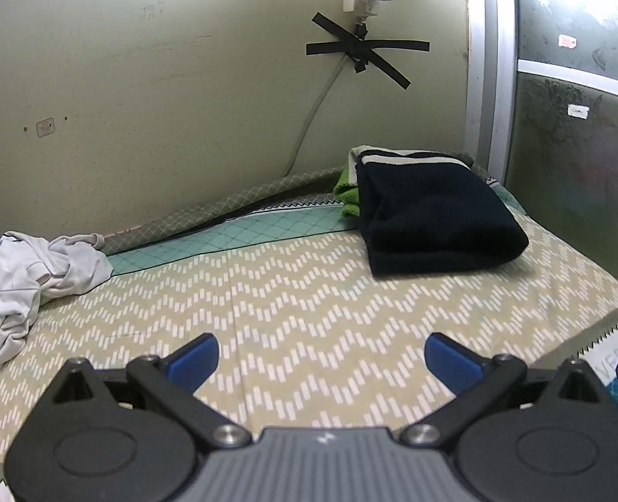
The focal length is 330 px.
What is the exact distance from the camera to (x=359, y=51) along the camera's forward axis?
0.455 meters

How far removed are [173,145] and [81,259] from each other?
21.5cm

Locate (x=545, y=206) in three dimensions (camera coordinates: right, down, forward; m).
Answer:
(0.402, -0.079, 0.457)

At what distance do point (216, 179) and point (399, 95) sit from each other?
34.2 cm

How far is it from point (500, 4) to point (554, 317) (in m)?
0.537

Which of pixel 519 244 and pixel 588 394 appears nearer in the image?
pixel 588 394

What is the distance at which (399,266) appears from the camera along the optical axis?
0.327 metres

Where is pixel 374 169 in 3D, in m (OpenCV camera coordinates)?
(0.084, -0.105, 0.414)

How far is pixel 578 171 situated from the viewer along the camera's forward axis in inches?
14.83

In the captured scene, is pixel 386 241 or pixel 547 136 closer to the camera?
pixel 386 241

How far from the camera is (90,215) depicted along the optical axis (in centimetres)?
44.7

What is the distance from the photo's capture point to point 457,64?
0.516m

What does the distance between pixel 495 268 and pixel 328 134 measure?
1.094ft

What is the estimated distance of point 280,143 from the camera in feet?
1.646

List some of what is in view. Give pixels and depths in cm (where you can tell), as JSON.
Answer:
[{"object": "navy garment", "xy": [437, 217], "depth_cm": 34.7}, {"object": "crumpled white garment", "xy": [18, 274]}]

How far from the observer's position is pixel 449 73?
0.522 m

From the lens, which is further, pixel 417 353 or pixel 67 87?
pixel 67 87

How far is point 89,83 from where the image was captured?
1.196 ft
